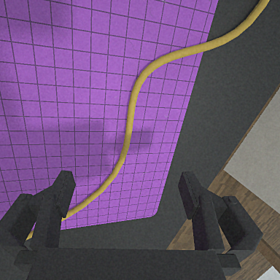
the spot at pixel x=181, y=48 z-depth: 14.7 cm.
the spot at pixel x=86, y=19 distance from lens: 11.4 cm.
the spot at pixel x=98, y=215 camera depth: 21.0 cm.
